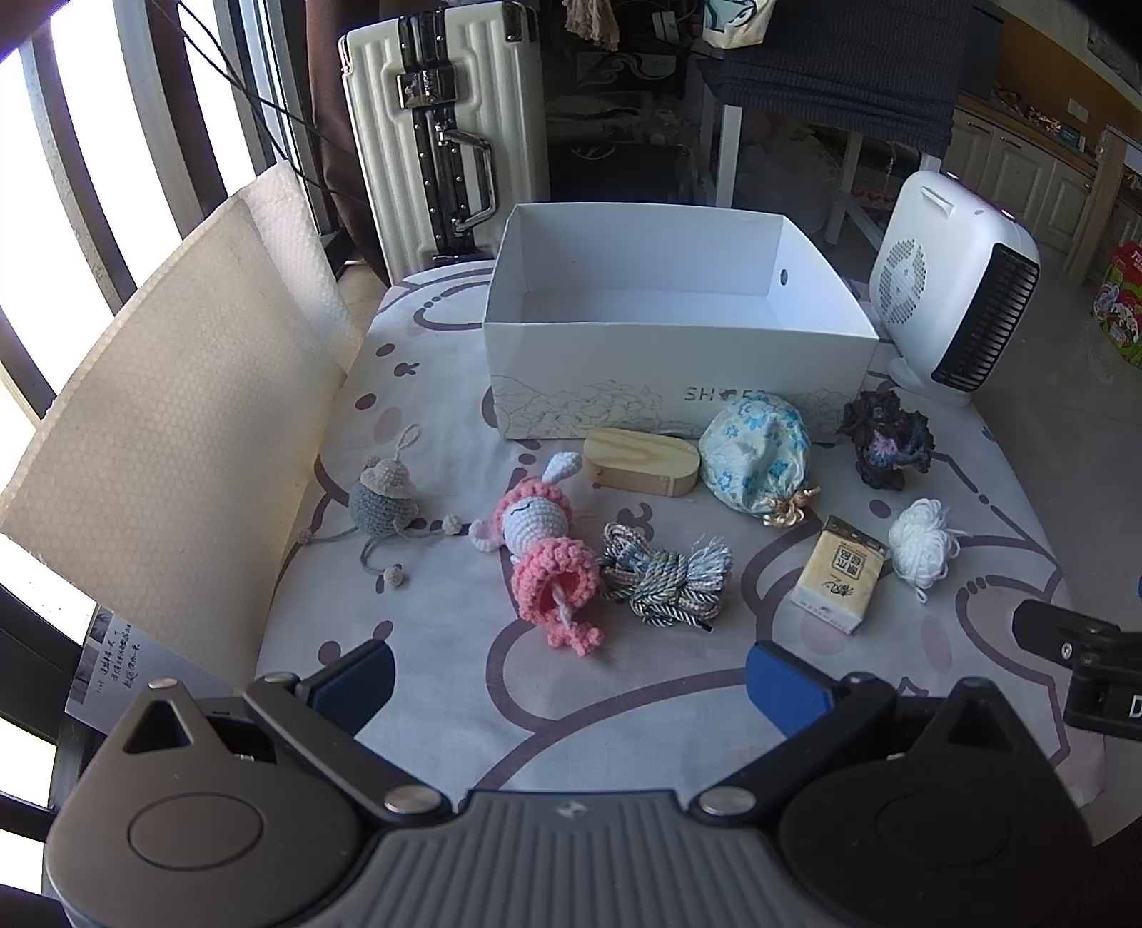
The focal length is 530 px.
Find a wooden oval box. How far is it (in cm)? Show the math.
Pixel: (643, 465)
Endpoints: (583, 453), (698, 472)
Size in the image = sqrt((698 - 583)**2 + (472 - 453)**2) = 117 px
Physical size ~ 8.9 cm
Distance = focal length * physical size / size in the image = 530 * 8.9 / 117 = 40.3 cm
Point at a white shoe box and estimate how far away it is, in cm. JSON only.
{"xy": [679, 400], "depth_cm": 40.3}
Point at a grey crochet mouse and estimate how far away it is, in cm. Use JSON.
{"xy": [382, 500], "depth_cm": 37.1}
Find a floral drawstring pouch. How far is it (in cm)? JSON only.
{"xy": [757, 457], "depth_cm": 37.5}
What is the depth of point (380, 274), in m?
0.711
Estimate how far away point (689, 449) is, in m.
0.406
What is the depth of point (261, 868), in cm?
4.2
